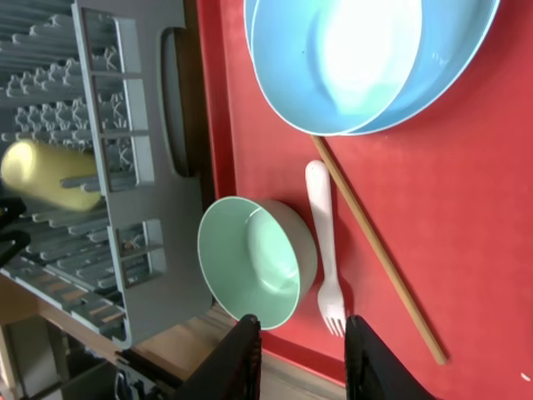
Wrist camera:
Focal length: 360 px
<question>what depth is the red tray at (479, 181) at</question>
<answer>23.2cm</answer>
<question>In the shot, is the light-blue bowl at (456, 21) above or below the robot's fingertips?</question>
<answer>above</answer>
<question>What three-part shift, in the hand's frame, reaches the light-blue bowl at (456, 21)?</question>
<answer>9.1cm right; 7.9cm up; 16.5cm forward</answer>
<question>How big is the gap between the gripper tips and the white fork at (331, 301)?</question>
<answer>22.3cm</answer>
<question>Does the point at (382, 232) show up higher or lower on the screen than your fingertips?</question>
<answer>higher</answer>
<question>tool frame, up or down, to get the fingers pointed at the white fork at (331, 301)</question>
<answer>down</answer>
